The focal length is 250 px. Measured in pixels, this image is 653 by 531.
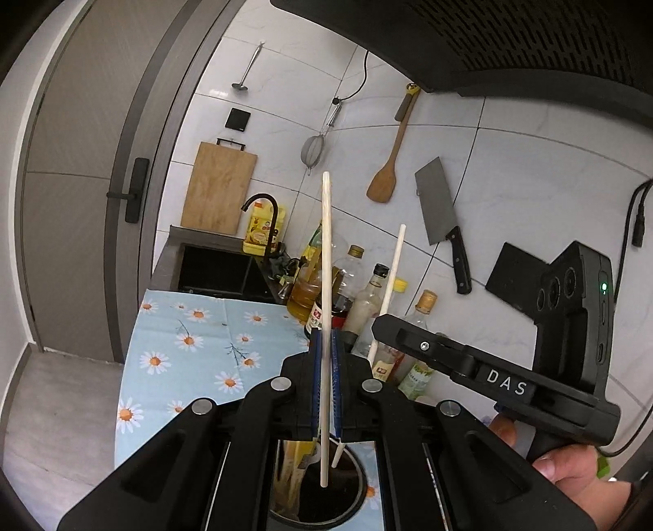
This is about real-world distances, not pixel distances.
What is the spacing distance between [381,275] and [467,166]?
29.8 centimetres

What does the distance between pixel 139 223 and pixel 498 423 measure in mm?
1232

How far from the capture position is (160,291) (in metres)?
0.558

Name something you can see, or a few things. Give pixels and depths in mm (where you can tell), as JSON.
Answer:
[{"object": "cleaver", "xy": [441, 221], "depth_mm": 458}, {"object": "dark round utensil holder", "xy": [355, 494]}, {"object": "pale wooden chopstick", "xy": [325, 262]}]

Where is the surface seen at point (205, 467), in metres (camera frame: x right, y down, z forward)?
(-0.033, 0.052, 0.047)

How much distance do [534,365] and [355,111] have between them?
0.956 metres

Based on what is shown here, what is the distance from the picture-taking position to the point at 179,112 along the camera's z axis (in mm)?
735

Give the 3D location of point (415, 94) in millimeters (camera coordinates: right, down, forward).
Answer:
(238, -488, 531)

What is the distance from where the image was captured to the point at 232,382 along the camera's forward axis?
15.98 inches

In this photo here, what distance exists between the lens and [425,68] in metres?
0.390

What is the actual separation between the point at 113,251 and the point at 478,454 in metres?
1.299

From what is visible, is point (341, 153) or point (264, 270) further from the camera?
point (264, 270)

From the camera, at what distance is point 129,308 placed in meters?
0.968

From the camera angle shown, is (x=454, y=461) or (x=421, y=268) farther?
(x=421, y=268)

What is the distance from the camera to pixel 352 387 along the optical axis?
8.1cm

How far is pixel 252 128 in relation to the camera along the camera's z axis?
35.26 inches

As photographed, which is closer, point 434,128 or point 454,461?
point 454,461

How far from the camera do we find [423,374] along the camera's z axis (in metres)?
0.397
